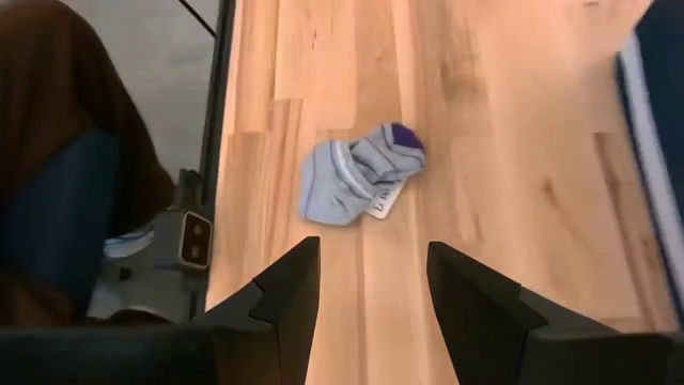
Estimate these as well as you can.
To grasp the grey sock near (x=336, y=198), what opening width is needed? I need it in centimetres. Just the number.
6.3

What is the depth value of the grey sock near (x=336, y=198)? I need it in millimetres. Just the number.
295

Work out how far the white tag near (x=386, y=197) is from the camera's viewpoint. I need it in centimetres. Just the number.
32.0

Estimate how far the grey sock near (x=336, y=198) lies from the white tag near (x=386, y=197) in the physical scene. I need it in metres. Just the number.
0.052

